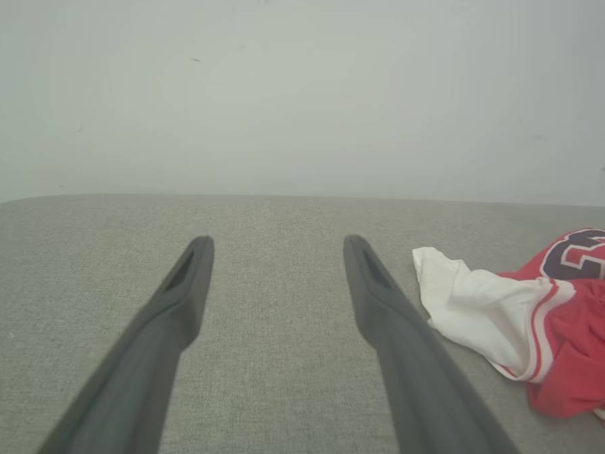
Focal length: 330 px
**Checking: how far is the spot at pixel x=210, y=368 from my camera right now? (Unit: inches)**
It's about 9 inches away.

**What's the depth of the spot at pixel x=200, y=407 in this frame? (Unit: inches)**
Approximately 8 inches.

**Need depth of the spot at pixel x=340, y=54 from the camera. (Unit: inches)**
I'd estimate 21 inches.

